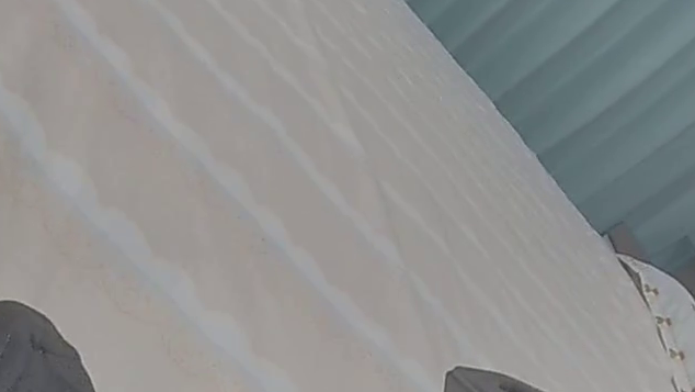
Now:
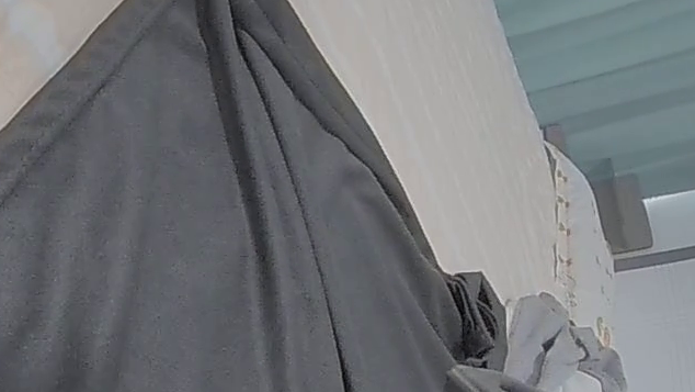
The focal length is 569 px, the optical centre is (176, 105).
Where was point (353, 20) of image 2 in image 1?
[374, 360]
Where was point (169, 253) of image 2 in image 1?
out of view
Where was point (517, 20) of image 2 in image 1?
[544, 130]
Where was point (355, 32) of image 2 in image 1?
[382, 381]
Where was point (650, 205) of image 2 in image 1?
out of view
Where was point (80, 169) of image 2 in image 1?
out of view
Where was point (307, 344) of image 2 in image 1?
out of view
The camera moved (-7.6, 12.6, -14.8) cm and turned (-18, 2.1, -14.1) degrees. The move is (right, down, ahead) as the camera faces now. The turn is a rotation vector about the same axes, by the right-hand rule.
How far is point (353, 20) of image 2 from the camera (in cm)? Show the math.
In image 1: (374, 360)
Lens distortion: too large to triangulate
Depth by eye ≈ 43.9 cm
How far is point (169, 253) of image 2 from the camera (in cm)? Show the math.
In image 1: out of view, so can't triangulate
Depth by eye ≈ 22.0 cm
